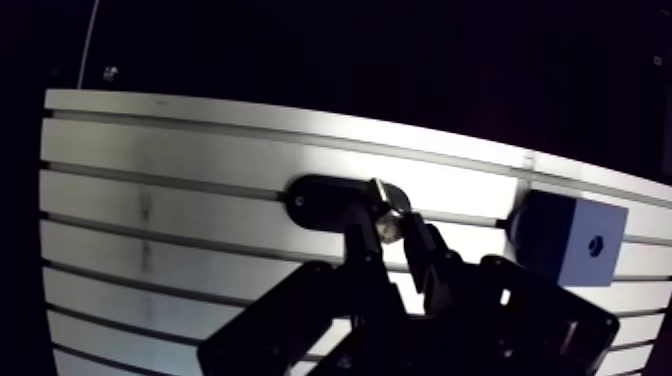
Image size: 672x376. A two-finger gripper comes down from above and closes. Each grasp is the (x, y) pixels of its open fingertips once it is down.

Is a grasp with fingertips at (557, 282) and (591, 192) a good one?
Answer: Yes

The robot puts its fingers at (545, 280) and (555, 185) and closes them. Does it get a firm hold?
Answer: Yes

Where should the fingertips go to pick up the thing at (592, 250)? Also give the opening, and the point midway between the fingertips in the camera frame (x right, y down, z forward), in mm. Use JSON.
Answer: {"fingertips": [[555, 283], [577, 188]], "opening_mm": 90, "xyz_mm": [224, 41, 295]}

